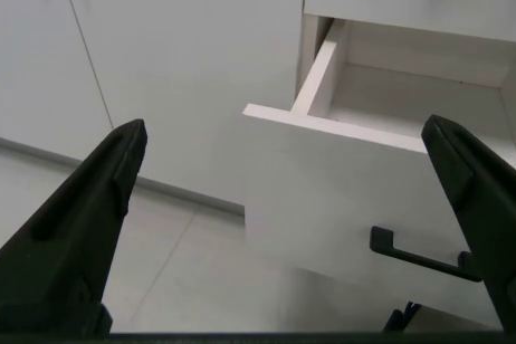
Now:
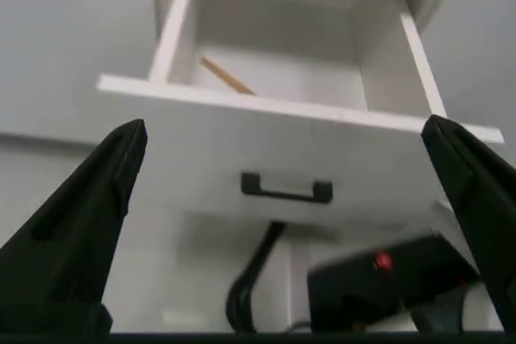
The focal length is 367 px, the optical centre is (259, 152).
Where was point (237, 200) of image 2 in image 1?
[364, 260]
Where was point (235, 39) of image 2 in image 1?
[370, 107]
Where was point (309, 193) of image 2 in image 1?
[454, 265]
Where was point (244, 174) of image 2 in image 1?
[374, 228]
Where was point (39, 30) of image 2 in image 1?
[197, 89]
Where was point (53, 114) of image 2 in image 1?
[193, 167]
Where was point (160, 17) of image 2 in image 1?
[301, 78]
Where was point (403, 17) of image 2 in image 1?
out of view
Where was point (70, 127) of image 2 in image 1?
[205, 181]
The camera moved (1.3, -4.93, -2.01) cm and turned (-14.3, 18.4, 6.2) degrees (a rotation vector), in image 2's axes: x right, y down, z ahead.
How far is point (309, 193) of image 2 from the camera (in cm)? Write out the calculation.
Same point in image 1: (454, 265)
Lens distortion: small
Without the rotation = (454, 265) rotated by (14.3, -18.4, -6.2) degrees = (321, 150)
Shift in y = 150 - 193 = -43 px
Pixels from centre = 150 - 152 = -2 px
Depth = (focal length · move down - pixels from centre · move ahead) / shift = (367 · (-4.93) - (-2) · (-2.01)) / (-43) = (-1809.31 - 4.02) / (-43) = -1813.33 / (-43) = 42.2 cm
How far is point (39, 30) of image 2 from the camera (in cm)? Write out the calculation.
Same point in image 1: (197, 89)
Lens distortion: small
Without the rotation = (197, 89) rotated by (14.3, -18.4, -6.2) degrees = (38, -11)
Shift in y = -11 - 30 = -41 px
Pixels from centre = -11 - 152 = -163 px
Depth = (focal length · move down - pixels from centre · move ahead) / shift = (367 · (-4.93) - (-163) · (-2.01)) / (-41) = (-1809.31 - 327.63) / (-41) = -2136.94 / (-41) = 52.1 cm
